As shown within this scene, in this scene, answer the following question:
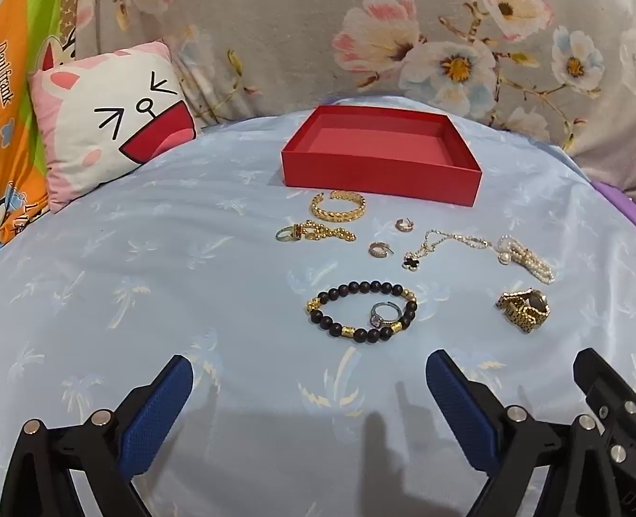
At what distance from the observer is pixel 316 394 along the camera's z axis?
14.5 centimetres

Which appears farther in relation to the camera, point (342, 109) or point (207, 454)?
point (342, 109)

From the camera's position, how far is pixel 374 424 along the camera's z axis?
130 mm

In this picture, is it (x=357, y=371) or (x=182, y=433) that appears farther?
(x=357, y=371)

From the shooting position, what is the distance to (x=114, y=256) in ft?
0.810

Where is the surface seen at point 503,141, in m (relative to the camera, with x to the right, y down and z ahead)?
(0.379, -0.241, 0.470)

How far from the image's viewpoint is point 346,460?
0.114 meters

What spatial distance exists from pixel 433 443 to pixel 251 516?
96 millimetres

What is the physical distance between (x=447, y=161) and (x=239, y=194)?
31.9 centimetres

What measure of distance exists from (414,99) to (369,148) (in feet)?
0.764

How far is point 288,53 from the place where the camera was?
503 mm

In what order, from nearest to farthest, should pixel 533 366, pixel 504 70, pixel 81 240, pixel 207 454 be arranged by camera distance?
pixel 207 454 < pixel 533 366 < pixel 81 240 < pixel 504 70

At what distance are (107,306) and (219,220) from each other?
0.479 ft

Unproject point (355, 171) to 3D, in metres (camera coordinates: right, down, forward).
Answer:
(0.044, -0.101, 0.327)

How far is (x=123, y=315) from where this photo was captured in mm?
186

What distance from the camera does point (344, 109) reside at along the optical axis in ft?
1.615

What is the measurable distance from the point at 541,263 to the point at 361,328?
196 millimetres

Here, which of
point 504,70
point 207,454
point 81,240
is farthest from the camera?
point 504,70

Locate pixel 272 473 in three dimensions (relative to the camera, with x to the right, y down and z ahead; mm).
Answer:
(-21, 102, 109)

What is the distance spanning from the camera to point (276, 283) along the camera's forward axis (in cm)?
21.6

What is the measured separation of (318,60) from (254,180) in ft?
1.153

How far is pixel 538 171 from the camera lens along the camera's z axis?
0.408 metres

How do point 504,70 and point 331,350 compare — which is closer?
point 331,350
